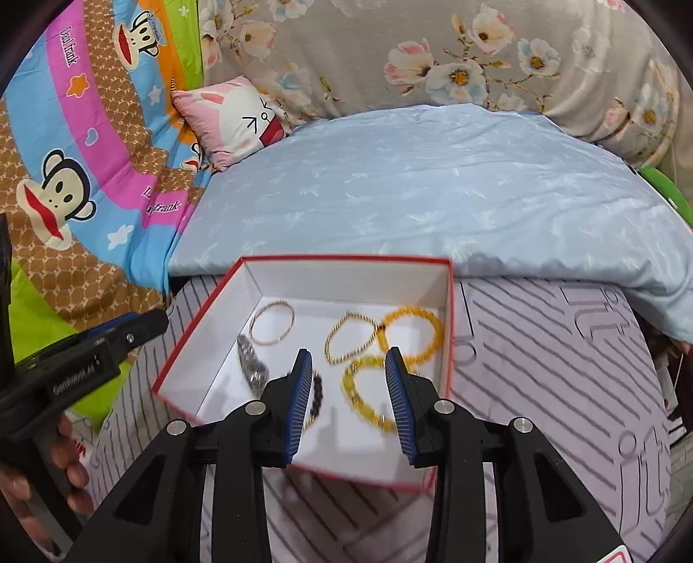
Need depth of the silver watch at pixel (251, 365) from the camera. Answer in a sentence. The silver watch at pixel (251, 365) lies at roughly 25.1 centimetres from the camera.
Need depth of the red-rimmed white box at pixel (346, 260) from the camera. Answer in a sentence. The red-rimmed white box at pixel (346, 260) lies at roughly 25.6 centimetres from the camera.
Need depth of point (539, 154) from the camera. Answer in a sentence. Point (539, 154) lies at roughly 47.0 centimetres from the camera.
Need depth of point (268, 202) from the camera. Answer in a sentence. Point (268, 202) lies at roughly 44.5 centimetres from the camera.
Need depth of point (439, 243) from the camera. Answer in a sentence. Point (439, 243) lies at roughly 28.4 centimetres from the camera.
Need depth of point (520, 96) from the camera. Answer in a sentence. Point (520, 96) lies at roughly 61.8 centimetres from the camera.
